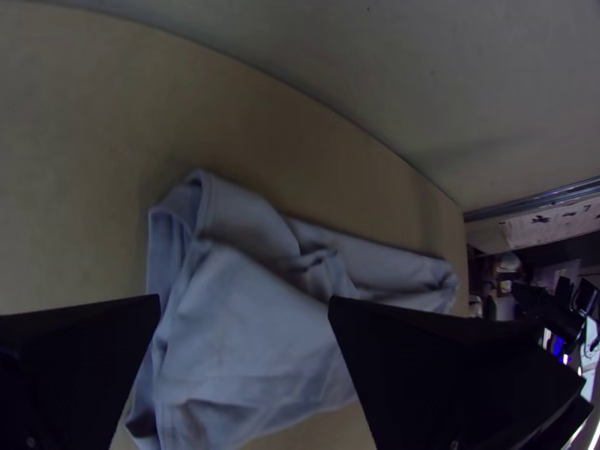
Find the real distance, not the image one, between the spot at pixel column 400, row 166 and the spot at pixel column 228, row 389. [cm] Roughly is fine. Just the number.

47

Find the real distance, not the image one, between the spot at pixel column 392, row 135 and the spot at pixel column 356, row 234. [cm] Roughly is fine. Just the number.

22

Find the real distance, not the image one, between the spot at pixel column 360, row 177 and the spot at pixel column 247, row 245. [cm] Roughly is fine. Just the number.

23

